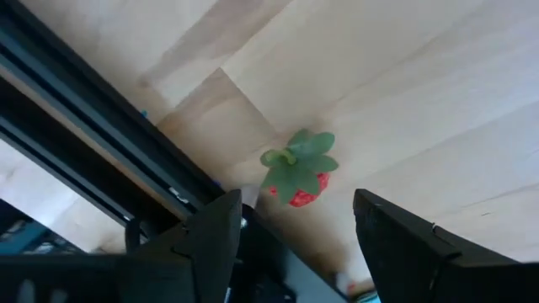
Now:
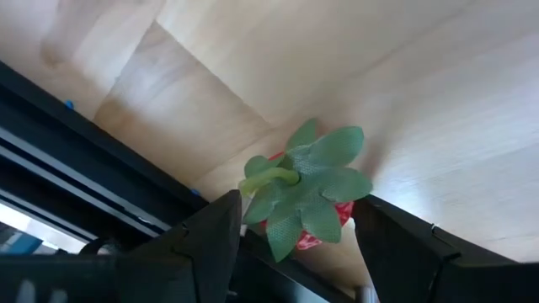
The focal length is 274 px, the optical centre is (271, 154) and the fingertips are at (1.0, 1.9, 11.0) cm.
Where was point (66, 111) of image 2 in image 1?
[141, 117]
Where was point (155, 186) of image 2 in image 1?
[189, 176]
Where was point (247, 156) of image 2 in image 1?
[257, 154]
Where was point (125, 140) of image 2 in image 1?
[174, 139]
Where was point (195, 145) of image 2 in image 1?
[224, 146]
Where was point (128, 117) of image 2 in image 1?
[182, 124]
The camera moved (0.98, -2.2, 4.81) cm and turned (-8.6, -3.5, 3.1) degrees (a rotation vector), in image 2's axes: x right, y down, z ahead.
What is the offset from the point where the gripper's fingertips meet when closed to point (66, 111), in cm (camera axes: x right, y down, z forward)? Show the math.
Match in image 1: (141, 117)
Lens distortion: small
With the camera's turn undone = (141, 117) rotated by (8.6, 3.5, -3.1) degrees = (155, 82)
Parallax in x = 155 − 66 = 89 px
Pixels from centre = 155 − 271 = -116 px
Depth = (focal length × move right − pixels from centre × move ahead) / parallax = (274 × 0.98 − (-116) × 4.81) / 89 = (268.52 − (-557.96)) / 89 = 826.48 / 89 = 9.3 cm
Right of the camera ≈ -7.1 cm
Down from the camera ≈ -1.5 cm
From the fingertips = (right, down, depth) − fingertips = (-7.1, -1.5, 9.3) − (1.0, 1.9, 11.0) = (-8.1, -3.4, -1.7) cm
Between the fingers? no
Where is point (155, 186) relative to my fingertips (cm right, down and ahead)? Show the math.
Match in image 1: (189, 176)
Lens distortion: small
With the camera's turn undone = (189, 176) rotated by (8.6, 3.5, -3.1) degrees = (207, 139)
Parallax in x = 207 − 155 = 52 px
Pixels from centre = 207 − 271 = -64 px
Depth = (focal length × move right − pixels from centre × move ahead) / parallax = (274 × 0.98 − (-64) × 4.81) / 52 = (268.52 − (-307.84)) / 52 = 576.36 / 52 = 11.1 cm
Right of the camera = (x − centre x) × depth / focal length = (155 − 271) × 11.1 / 274 = -4.7 cm
Down from the camera = (y − centre y) × depth / focal length = (186 − 154) × 11.1 / 274 = 1.3 cm
From the fingertips = (right, down, depth) − fingertips = (-4.7, 1.3, 11.1) − (1.0, 1.9, 11.0) = (-5.7, -0.6, 0.1) cm
Between the fingers? no
